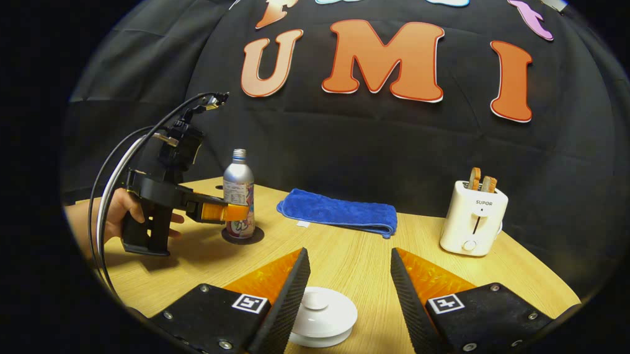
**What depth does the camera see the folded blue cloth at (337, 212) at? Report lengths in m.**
0.545

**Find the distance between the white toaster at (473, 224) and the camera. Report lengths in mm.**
287

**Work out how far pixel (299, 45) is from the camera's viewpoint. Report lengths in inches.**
21.1

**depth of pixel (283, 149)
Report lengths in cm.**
67.1

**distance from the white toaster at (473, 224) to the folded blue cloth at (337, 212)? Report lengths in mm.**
356

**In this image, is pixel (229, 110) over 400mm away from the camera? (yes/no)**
yes

